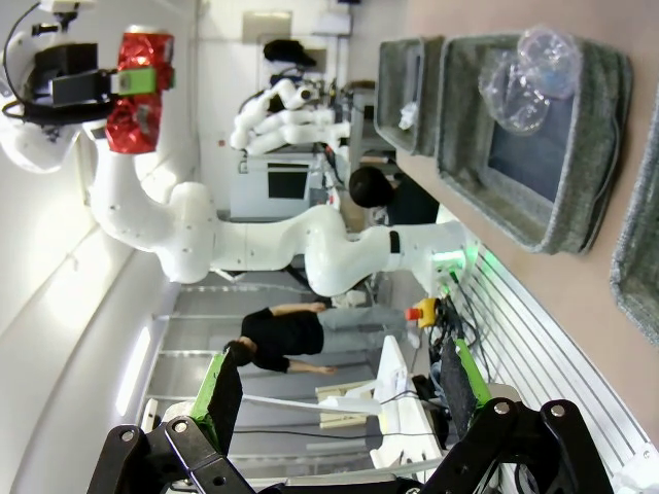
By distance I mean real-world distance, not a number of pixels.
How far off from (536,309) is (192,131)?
510.8 centimetres

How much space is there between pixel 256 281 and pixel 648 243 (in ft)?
15.02

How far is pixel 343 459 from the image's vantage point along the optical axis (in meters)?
2.87

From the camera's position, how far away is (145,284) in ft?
11.31

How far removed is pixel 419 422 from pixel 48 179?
228.9 cm

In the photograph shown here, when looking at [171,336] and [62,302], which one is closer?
[62,302]

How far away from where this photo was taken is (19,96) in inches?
10.59

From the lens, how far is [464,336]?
886mm

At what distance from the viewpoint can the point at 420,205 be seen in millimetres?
1796

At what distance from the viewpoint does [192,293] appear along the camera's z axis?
4345 millimetres

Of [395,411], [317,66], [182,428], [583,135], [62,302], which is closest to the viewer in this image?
[182,428]

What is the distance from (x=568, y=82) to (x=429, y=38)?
0.37m

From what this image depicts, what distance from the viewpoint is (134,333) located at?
10.143 ft

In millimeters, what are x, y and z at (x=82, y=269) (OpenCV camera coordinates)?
(-1685, 99, 2252)

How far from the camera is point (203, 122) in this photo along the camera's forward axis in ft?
16.37

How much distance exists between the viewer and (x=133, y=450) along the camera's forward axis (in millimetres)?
85

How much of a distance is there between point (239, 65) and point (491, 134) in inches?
199.87

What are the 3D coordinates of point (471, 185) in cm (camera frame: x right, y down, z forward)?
(21.5, -10.2, 52.4)

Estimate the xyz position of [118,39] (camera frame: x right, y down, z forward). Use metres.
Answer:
(-1.716, -1.789, 2.438)

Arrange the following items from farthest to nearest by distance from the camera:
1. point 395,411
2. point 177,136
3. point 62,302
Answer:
point 177,136 > point 62,302 > point 395,411

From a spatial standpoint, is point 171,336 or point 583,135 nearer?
point 583,135

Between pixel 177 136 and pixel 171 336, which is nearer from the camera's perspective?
pixel 171 336

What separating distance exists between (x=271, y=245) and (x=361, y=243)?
8.08 inches
